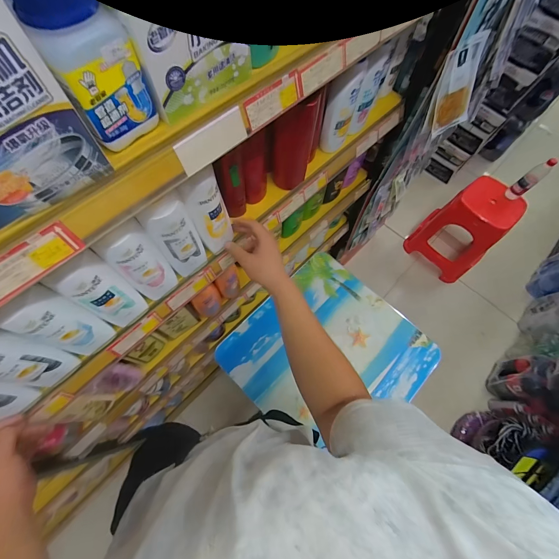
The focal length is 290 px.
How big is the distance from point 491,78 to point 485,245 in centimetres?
88.5

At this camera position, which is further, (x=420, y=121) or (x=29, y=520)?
(x=420, y=121)

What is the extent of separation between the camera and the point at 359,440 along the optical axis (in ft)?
1.029

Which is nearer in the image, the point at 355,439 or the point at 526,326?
the point at 355,439

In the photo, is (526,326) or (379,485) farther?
(526,326)

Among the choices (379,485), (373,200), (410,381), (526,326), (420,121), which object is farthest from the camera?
(526,326)

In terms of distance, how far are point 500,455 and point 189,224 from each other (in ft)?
5.126

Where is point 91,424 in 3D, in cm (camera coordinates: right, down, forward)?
(-44.2, 34.0, 67.4)

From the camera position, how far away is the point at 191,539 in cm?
22.9

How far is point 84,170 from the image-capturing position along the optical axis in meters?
0.264

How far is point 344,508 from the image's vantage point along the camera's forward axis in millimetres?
199

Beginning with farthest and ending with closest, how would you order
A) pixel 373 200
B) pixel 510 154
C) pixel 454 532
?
pixel 510 154, pixel 373 200, pixel 454 532

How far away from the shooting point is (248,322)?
1.053 m

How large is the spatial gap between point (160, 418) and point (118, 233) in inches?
44.62

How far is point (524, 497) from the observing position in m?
0.184

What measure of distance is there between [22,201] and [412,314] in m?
1.885

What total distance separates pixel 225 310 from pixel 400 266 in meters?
1.276

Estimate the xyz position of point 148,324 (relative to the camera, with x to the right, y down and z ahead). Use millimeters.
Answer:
(-240, 82, 527)

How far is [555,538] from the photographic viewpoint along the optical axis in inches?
6.45

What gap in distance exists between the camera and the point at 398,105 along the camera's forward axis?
0.729 m

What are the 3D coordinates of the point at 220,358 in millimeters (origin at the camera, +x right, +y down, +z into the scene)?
(-204, 274, 997)

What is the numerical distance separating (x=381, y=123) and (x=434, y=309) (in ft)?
4.391

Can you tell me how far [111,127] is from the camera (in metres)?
0.267
